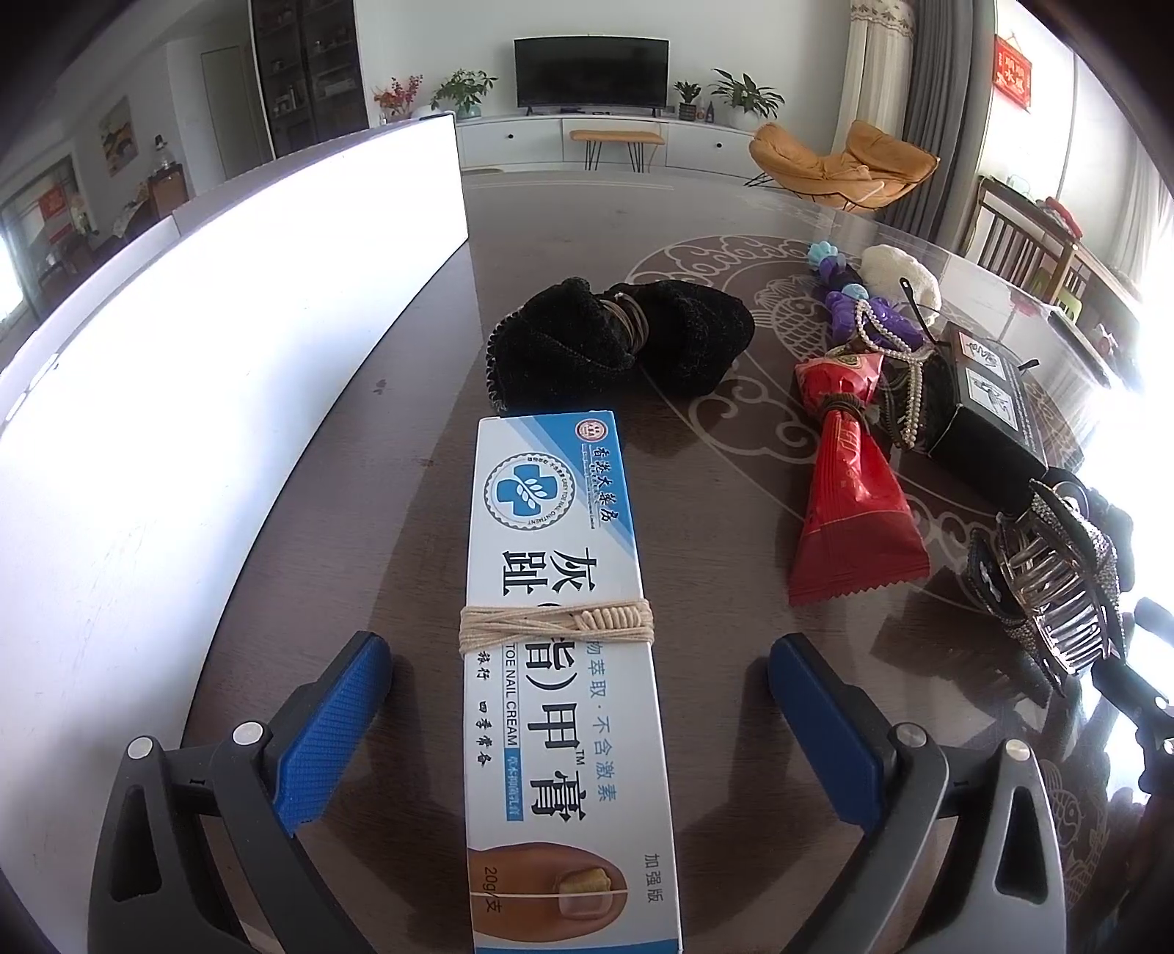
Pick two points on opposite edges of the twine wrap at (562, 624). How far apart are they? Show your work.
Physical size ~ 3.8 cm
Edge pixels: (460, 631), (652, 618)
Apparent size = sqrt((652 - 460)**2 + (631 - 618)**2) = 192 px
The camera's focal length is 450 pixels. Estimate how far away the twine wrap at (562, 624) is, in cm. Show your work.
Distance = focal length * physical size / apparent size = 450 * 3.8 / 192 = 8.9 cm
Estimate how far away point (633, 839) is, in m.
0.062
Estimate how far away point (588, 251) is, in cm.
24.3
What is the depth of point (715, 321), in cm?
14.2
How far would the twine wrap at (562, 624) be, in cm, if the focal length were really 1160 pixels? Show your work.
Distance = focal length * physical size / apparent size = 1160 * 3.8 / 192 = 23.0 cm
